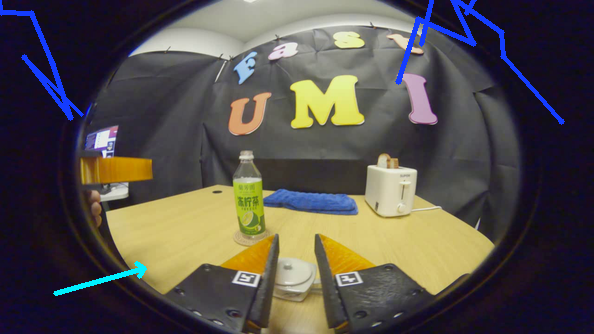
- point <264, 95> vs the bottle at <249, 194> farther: point <264, 95>
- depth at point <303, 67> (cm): 67.1
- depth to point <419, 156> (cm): 48.2
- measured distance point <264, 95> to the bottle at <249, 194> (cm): 75.1
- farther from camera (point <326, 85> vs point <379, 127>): point <326, 85>
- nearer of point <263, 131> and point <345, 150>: point <345, 150>
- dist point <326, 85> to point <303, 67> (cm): 22.4
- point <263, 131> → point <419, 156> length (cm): 77.2
